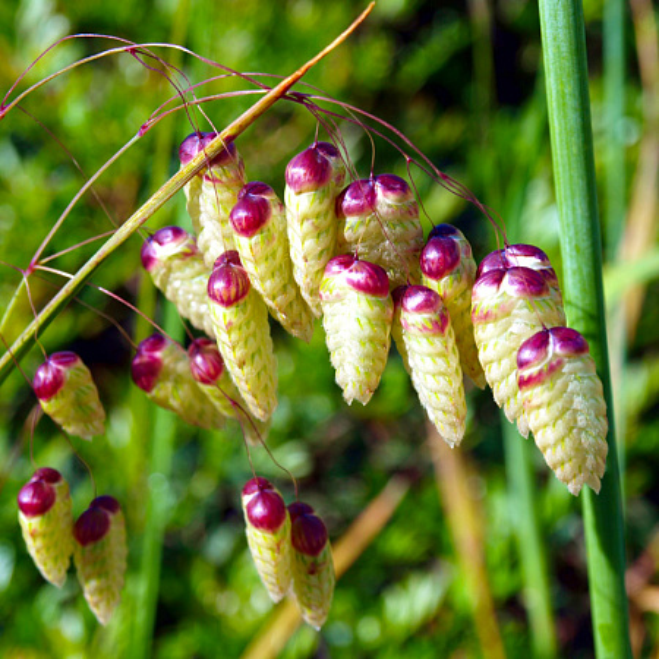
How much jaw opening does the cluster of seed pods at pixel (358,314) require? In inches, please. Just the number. 2.3
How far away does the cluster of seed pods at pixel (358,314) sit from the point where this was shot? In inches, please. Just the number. 4.3
